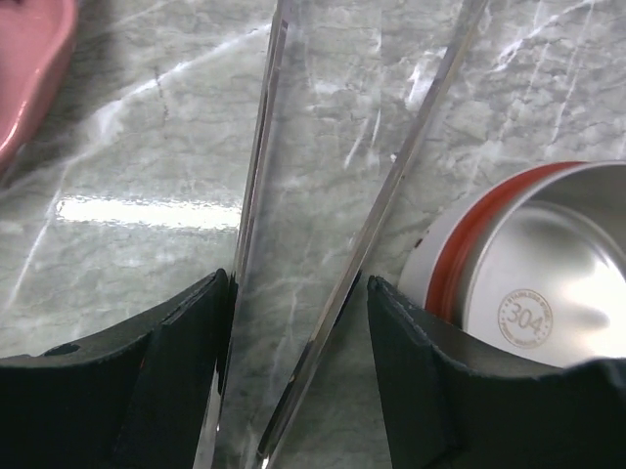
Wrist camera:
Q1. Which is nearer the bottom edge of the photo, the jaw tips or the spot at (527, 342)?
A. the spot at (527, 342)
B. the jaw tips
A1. A

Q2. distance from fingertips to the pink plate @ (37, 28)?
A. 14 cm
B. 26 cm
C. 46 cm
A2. A

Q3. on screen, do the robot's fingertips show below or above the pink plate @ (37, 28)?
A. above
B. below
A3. B

